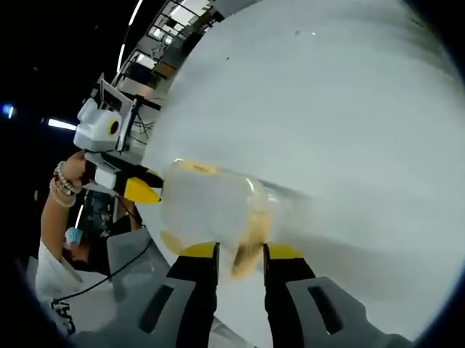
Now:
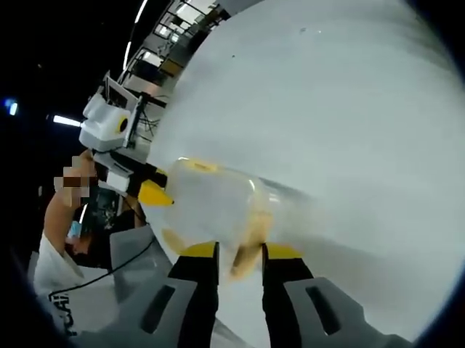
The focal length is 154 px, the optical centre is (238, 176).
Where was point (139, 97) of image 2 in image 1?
[134, 100]
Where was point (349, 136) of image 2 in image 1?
[345, 136]
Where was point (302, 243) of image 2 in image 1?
[301, 243]
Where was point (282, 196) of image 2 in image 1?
[280, 196]
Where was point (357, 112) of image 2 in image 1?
[352, 112]
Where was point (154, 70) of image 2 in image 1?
[148, 72]
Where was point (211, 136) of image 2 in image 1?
[207, 138]
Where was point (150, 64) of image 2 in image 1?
[143, 67]
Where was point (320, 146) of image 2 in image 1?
[317, 146]
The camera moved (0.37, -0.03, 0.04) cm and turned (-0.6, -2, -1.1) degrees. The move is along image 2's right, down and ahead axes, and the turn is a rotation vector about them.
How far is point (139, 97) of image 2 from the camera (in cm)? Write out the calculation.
Match in image 1: (134, 100)
Lens distortion: too large to triangulate
Depth ≈ 56.8 cm
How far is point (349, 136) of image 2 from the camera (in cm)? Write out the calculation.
Match in image 1: (345, 136)
Lens distortion: too large to triangulate
Depth ≈ 13.3 cm
